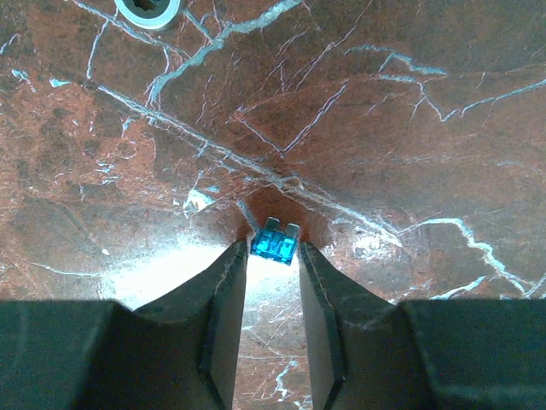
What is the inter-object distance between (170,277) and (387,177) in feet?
0.35

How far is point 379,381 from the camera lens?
0.04 metres

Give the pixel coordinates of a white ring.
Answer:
(149,9)

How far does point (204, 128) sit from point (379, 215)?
0.08m

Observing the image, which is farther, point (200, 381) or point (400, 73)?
point (400, 73)

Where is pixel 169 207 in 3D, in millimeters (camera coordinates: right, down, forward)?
(-45, 0, 142)

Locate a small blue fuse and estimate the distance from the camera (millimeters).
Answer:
[273, 243], 146 millimeters

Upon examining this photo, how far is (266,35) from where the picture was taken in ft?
0.38

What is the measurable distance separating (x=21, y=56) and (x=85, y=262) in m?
0.09

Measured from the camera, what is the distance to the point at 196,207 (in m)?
0.14

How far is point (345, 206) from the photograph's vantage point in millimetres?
142

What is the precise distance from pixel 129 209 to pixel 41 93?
0.05 meters

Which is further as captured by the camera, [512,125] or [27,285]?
[27,285]

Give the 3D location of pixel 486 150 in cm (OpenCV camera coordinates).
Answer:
(8.4, -2.3, 13.2)

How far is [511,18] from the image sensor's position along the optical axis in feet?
0.37

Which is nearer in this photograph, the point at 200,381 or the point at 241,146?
the point at 200,381

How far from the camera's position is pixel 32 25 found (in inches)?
4.50

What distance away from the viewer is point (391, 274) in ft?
0.51

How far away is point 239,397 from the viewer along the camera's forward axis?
0.19 m
